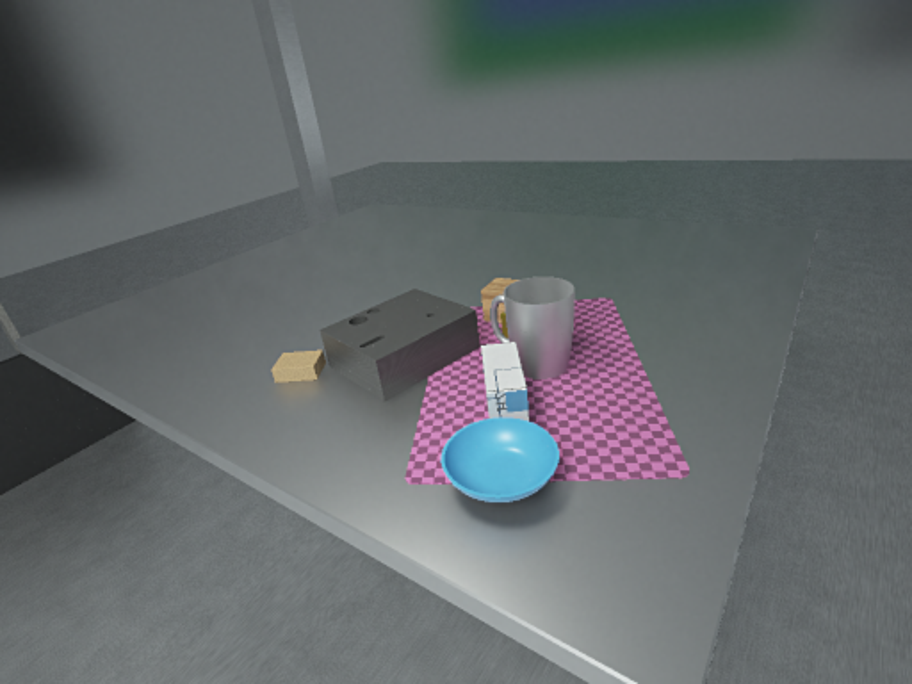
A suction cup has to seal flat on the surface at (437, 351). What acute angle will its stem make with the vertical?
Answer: 90 degrees
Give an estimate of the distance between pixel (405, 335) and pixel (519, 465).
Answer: 0.231 m
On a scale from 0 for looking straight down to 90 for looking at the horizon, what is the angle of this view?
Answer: 62 degrees
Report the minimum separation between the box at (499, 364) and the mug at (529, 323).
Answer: 0.009 m
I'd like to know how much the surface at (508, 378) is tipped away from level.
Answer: 0 degrees
